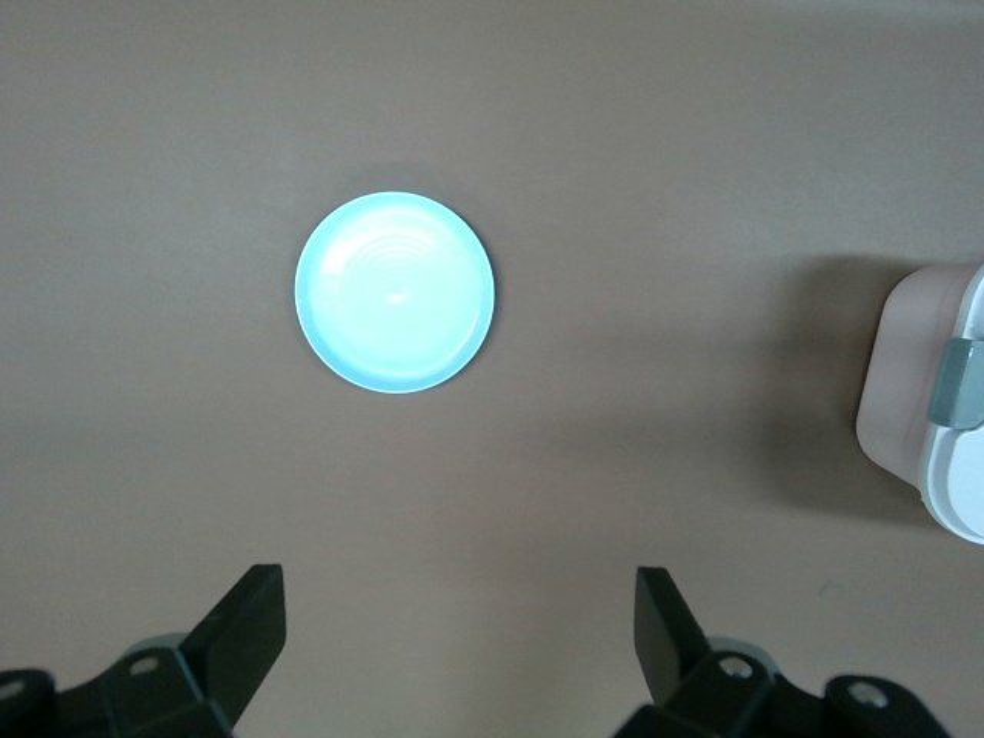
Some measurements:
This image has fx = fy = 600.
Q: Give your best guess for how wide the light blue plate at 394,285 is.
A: 18.6 centimeters
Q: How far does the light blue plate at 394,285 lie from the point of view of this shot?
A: 56.4 centimeters
